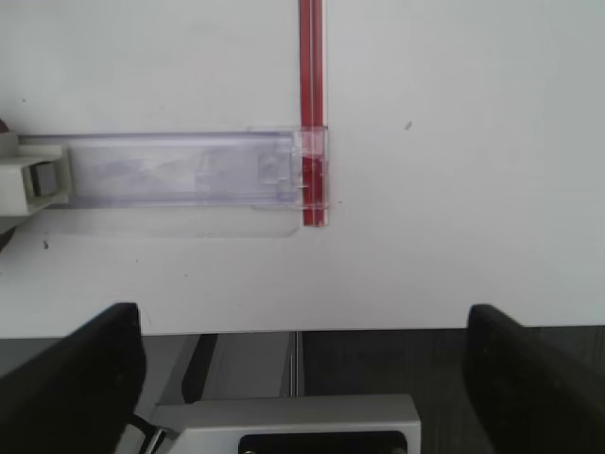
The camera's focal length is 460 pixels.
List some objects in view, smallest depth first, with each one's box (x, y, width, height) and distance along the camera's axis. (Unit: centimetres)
- white plastic device: [0, 132, 71, 102], 18.4 cm
- red strip: [299, 0, 25, 226], 20.5 cm

